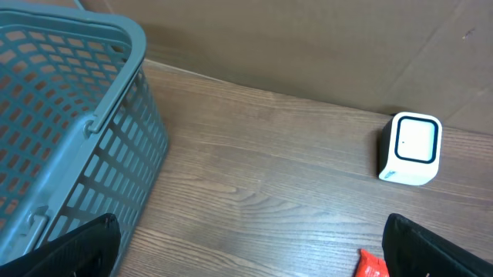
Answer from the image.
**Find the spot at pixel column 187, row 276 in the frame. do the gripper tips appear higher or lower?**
higher

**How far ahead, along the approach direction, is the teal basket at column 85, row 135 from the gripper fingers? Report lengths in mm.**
179 mm

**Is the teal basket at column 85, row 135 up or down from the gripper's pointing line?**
down

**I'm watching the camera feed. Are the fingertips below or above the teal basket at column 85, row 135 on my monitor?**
below

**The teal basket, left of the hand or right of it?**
left

